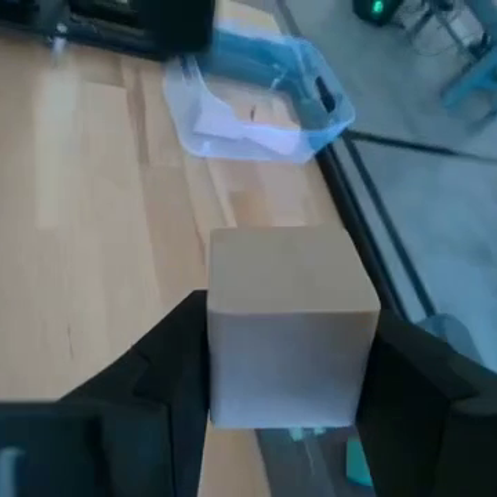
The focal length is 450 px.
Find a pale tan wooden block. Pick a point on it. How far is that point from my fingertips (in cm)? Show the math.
Where the fingertips would meet: pixel (267, 323), depth ≈ 10.9 cm
Pale tan wooden block: pixel (285, 320), depth ≈ 7.7 cm
Ahead = object depth - fingertip depth = 7.7 - 10.9 = -3.2 cm
Right of the fingertips ≈ 0.0 cm
Down from the fingertips ≈ -0.6 cm
Distance = √(ahead² + right² + down²) = √((-3.2)² + 0.0² + (-0.6)²) = 3.3 cm
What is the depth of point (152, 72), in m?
0.527
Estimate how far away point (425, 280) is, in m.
1.794
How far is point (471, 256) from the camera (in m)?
2.027
